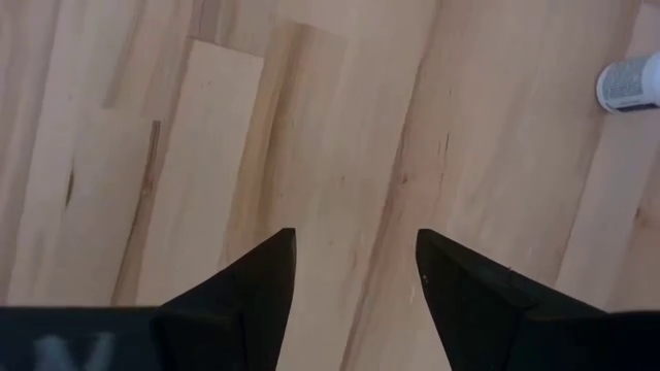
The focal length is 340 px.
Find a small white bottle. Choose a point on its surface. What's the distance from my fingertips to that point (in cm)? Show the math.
Where the fingertips would meet: pixel (362, 247), depth ≈ 11.0 cm
Small white bottle: pixel (629, 80), depth ≈ 20.4 cm
Ahead = object depth - fingertip depth = 20.4 - 11.0 = 9.4 cm
Right of the fingertips ≈ 17.4 cm
Down from the fingertips ≈ -8.6 cm
Straight-line distance = √(ahead² + right² + down²) = √(9.4² + 17.4² + (-8.6)²) = 21.6 cm
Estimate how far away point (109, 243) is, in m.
0.197
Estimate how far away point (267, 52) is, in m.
0.197
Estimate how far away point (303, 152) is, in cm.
20.6
